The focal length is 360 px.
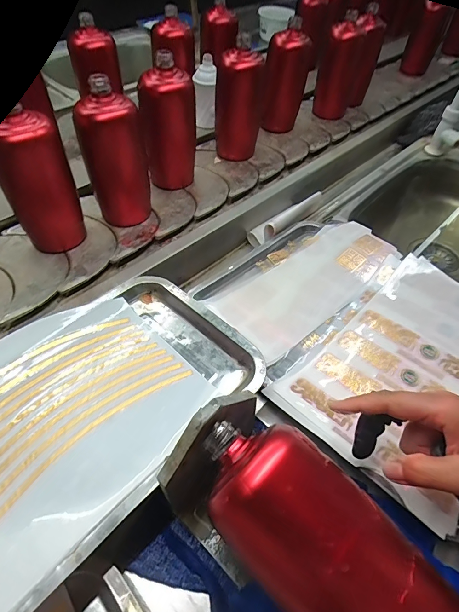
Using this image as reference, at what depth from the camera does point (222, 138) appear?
696 millimetres

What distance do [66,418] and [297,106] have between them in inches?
30.19

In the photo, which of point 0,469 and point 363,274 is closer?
point 0,469

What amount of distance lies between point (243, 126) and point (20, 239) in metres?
0.440

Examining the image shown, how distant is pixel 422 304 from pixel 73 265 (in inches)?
18.51

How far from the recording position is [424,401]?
27.0cm

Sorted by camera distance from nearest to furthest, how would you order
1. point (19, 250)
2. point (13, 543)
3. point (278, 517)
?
point (278, 517), point (13, 543), point (19, 250)

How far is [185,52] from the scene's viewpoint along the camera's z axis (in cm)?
72.6

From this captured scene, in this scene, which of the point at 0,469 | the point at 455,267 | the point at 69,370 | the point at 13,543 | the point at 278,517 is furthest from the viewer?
the point at 455,267

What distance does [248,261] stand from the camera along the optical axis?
1.723ft

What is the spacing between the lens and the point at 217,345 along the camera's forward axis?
1.249 feet

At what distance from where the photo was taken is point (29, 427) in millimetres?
324

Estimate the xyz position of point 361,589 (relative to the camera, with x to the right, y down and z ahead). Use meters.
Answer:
(0.077, 0.165, 0.210)

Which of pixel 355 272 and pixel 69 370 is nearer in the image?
pixel 69 370

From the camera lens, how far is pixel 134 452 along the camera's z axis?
1.007 ft

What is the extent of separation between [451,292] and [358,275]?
119mm

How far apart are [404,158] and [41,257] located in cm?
73.6

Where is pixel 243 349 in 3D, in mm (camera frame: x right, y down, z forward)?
(14, 44, 367)

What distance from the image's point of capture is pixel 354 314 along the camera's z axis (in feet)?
1.549

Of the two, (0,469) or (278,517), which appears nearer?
(278,517)

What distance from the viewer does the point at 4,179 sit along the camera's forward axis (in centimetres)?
43.7

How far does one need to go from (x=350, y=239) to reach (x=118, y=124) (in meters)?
0.367

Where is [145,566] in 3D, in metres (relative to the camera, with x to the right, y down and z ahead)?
(-0.067, 0.209, 0.290)
